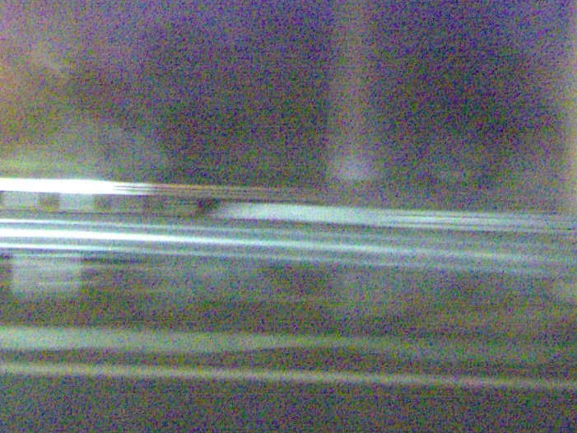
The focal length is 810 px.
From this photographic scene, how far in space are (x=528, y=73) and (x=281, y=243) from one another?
96.5 feet

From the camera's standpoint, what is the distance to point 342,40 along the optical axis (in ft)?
69.8

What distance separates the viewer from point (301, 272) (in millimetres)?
6517

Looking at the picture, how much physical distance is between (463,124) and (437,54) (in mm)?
5504

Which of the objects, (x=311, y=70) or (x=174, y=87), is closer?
(x=311, y=70)

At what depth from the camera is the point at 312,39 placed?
34.7 meters

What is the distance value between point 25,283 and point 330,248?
114 inches

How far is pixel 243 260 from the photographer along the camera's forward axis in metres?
6.65

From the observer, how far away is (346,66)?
21.3 meters

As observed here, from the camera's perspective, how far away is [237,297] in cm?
665

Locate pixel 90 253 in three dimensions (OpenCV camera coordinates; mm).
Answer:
(-1645, 297, 6582)

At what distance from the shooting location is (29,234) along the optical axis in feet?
21.4

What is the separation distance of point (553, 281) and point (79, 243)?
3836 mm

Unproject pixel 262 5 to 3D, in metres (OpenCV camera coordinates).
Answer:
(-1.26, -9.28, 36.65)

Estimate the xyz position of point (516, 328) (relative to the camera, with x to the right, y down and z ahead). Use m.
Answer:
(1.70, 0.81, 6.36)

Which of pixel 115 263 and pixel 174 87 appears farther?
pixel 174 87

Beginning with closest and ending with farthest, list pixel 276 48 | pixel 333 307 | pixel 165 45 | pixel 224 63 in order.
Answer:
pixel 333 307 < pixel 276 48 < pixel 224 63 < pixel 165 45

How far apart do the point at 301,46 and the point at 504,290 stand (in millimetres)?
28210

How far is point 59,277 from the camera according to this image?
7374 mm

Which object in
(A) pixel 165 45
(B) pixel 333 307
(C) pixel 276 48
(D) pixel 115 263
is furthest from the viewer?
(A) pixel 165 45

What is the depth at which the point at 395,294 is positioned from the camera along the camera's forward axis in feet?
27.0

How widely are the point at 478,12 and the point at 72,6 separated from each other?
17008 millimetres
